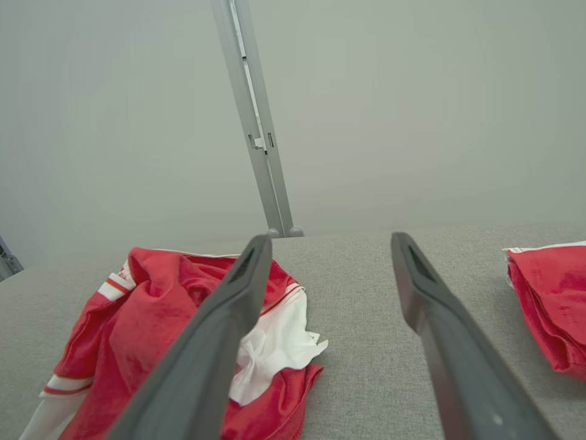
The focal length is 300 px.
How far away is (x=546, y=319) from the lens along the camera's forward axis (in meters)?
0.21

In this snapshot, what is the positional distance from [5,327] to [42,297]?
2.55 inches

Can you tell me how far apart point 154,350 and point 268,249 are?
135mm

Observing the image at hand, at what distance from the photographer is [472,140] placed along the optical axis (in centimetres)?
65.2

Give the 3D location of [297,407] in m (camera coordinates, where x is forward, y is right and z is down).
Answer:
(0.212, 0.004, 0.132)

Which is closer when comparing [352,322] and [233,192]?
[352,322]

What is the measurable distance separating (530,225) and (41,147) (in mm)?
1226

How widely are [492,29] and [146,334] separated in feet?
2.50

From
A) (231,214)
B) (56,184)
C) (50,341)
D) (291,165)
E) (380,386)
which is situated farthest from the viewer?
(56,184)

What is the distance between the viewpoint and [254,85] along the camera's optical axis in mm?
716

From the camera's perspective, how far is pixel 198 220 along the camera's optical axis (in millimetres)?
912

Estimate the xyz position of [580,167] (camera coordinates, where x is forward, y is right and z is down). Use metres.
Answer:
(0.620, 0.658, -0.120)

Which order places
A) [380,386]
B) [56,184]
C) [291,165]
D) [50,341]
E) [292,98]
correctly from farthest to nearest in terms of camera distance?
[56,184]
[291,165]
[292,98]
[50,341]
[380,386]

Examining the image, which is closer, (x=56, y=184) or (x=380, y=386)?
(x=380, y=386)

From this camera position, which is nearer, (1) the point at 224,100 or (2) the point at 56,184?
(1) the point at 224,100

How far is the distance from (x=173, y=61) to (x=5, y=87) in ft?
1.73

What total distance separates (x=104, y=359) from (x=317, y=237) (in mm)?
347

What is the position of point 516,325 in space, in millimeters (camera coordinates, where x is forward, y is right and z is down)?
(258, 206, 97)

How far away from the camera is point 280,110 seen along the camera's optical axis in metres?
0.73

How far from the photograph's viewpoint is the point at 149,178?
889mm

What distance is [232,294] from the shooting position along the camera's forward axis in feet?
0.27

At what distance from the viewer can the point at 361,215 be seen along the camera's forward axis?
79.2 centimetres

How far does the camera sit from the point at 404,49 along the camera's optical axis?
610 mm
